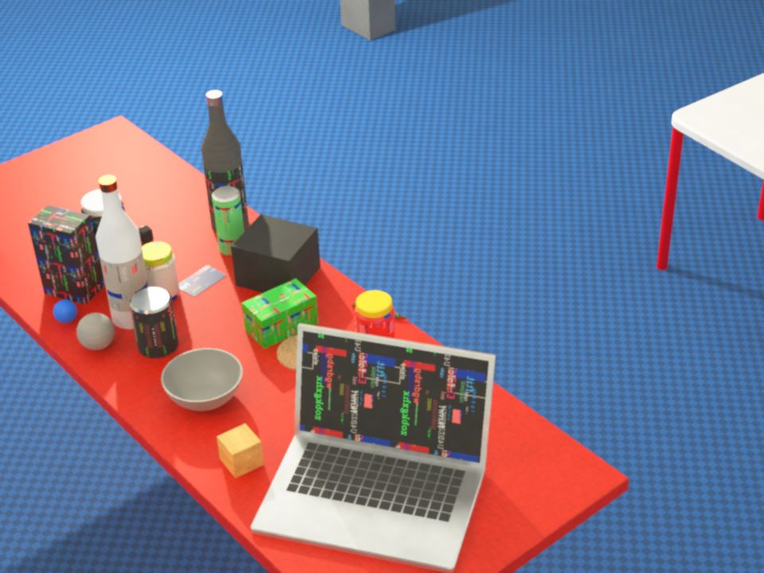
From the block at (240,450), how far is the can at (228,217)? No need to be exact. Answer: Approx. 0.6 m
So how far away from us is the bowl at (202,378) in this picture? No need to be exact. Answer: Approx. 2.3 m
Between the bowl at (202,378) and the box at (66,254), what's the distance? No need to be exact. Answer: Approx. 0.4 m
Next, the distance between point (350,349) and point (301,537). No need to be exact. Answer: Approx. 0.3 m
What depth would a depth sensor at the camera report for the can at (228,217)? No need to be exact. Answer: Approx. 2.6 m
Next, the distance between point (304,149) and point (571,1). No need to be exact. Answer: Approx. 1.3 m
Please report the distance between the lens and the block at (240,450). No need to be exact. Answer: Approx. 2.1 m
Give me the depth of the box at (66,254). No need to be exact. Answer: Approx. 2.5 m
